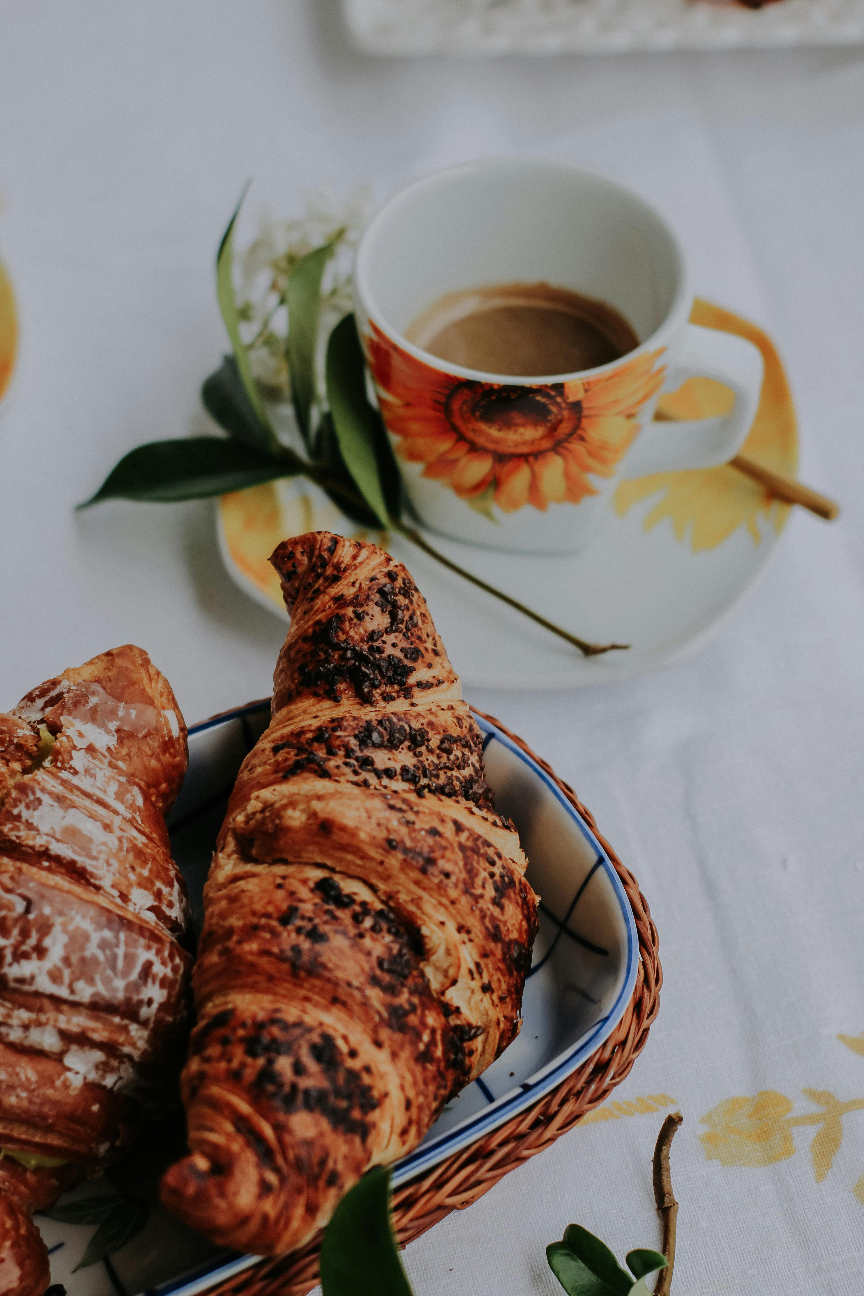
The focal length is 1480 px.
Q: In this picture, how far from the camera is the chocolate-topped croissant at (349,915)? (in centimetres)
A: 27.2
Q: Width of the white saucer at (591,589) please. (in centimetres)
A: 14.2
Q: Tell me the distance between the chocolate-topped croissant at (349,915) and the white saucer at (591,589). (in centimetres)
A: 14.6
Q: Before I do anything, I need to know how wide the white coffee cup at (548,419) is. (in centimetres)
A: 8.9
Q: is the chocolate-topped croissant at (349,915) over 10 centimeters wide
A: no
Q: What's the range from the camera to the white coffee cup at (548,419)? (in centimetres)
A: 36.4
